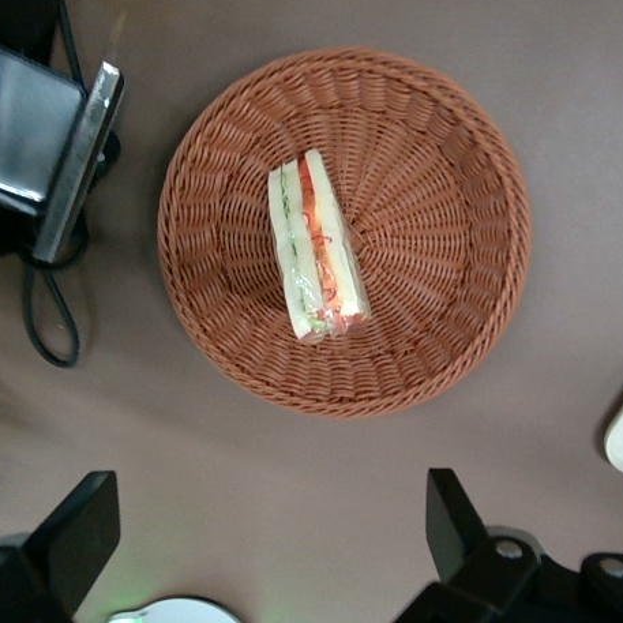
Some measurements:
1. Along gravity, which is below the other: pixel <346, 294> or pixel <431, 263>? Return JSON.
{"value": "pixel <431, 263>"}
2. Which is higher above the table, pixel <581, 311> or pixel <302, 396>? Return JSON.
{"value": "pixel <302, 396>"}
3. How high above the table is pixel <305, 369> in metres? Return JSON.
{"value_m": 0.025}
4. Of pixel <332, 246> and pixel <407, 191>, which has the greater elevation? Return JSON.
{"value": "pixel <332, 246>"}
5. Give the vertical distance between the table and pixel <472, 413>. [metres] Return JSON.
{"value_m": 0.000}
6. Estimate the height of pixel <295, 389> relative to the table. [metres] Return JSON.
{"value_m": 0.044}
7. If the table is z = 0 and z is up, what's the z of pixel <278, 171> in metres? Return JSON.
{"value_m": 0.030}
